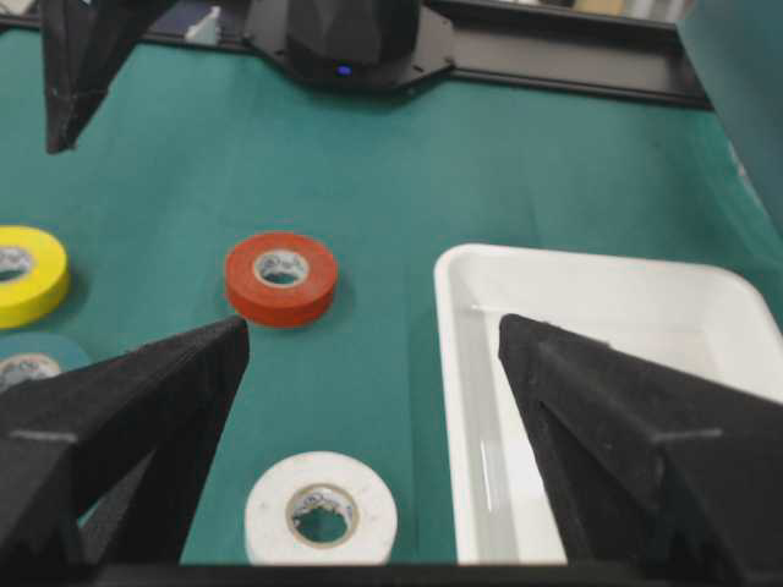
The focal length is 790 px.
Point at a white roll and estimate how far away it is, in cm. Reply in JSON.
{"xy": [308, 482], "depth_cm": 41.3}
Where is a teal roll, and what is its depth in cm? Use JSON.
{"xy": [31, 355], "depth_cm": 45.6}
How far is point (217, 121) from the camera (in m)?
0.667
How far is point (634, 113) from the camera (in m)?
0.775
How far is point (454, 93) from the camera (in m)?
0.755
